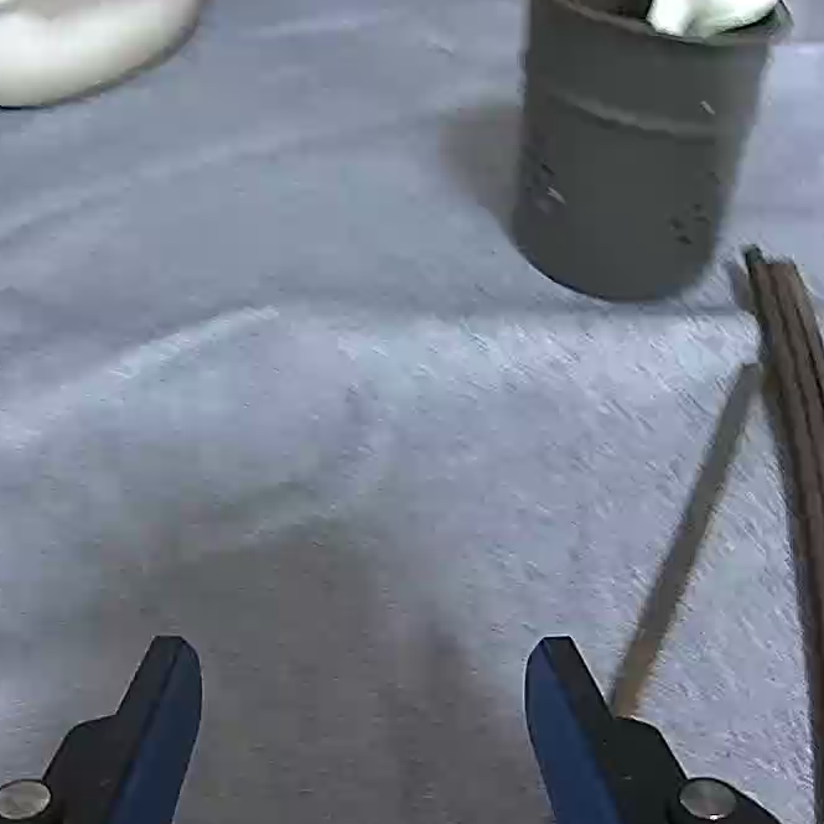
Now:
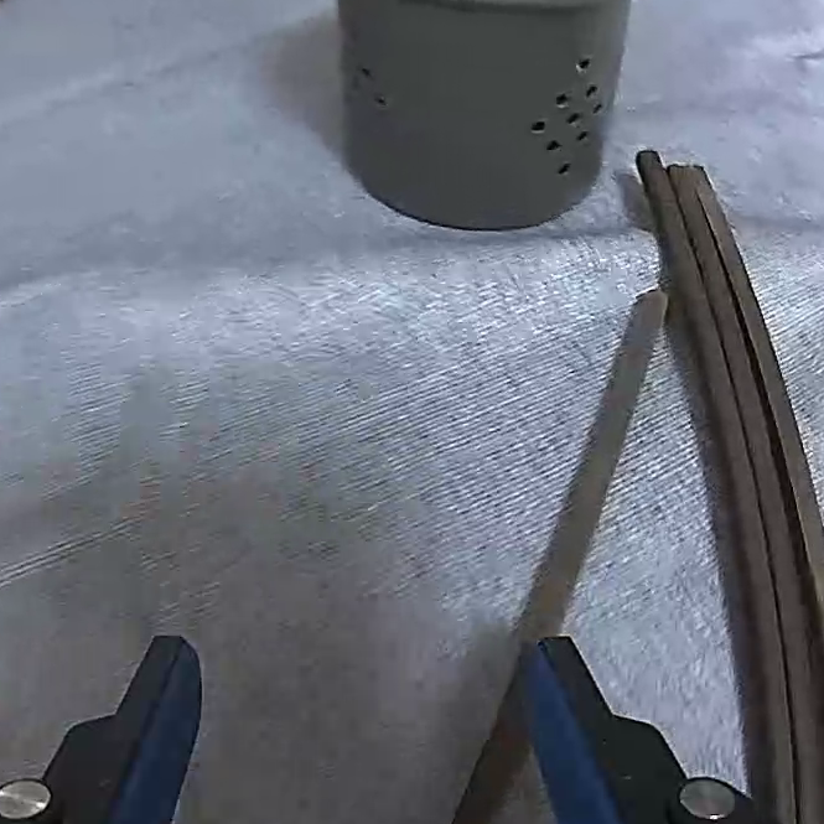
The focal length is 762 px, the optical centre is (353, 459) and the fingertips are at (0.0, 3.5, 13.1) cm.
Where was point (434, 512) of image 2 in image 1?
[586, 520]
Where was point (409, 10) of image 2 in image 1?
[593, 131]
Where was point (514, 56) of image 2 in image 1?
[667, 172]
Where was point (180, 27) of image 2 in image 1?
[352, 96]
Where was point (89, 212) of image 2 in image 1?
[289, 256]
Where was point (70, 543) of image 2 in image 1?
[294, 535]
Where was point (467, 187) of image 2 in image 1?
[612, 267]
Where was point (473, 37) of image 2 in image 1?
[639, 156]
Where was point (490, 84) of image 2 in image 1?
[645, 192]
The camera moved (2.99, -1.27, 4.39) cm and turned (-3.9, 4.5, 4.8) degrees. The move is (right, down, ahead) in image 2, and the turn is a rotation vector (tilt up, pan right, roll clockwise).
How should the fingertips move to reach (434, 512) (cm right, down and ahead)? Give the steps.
Same point in image 1: (586, 520)
Lens distortion: too large to triangulate
Depth by eye ≈ 15.2 cm
Right of the camera = (x - centre x) × depth / focal length = (434 - 353) × 15.2 / 762 = 1.6 cm
Down from the camera = (y - centre y) × depth / focal length = (512 - 459) × 15.2 / 762 = 1.1 cm
Offset = (right, down, depth) - fingertips = (1.6, 1.1, 15.2) - (0.0, 3.5, 13.1) = (1.6, -2.4, 2.1) cm
Would the fingertips close on that exact spot? no
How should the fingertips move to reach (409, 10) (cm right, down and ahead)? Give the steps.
Same point in image 1: (593, 131)
Lens distortion: too large to triangulate
Depth by eye ≈ 13.7 cm
Right of the camera ≈ 1.2 cm
Down from the camera ≈ -9.2 cm
Offset = (right, down, depth) - fingertips = (1.2, -9.2, 13.7) - (0.0, 3.5, 13.1) = (1.2, -12.7, 0.6) cm
Would the fingertips close on that exact spot? no
